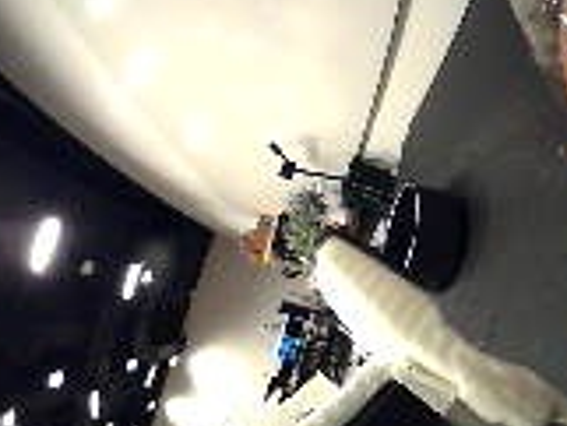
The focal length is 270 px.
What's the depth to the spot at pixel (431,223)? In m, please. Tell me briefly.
0.376 m.
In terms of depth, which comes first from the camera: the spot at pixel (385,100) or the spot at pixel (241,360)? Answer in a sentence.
The spot at pixel (385,100) is nearer.
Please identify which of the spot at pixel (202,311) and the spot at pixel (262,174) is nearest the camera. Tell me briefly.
the spot at pixel (262,174)
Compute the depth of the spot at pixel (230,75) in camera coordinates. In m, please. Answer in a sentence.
It's roughly 0.960 m from the lens.
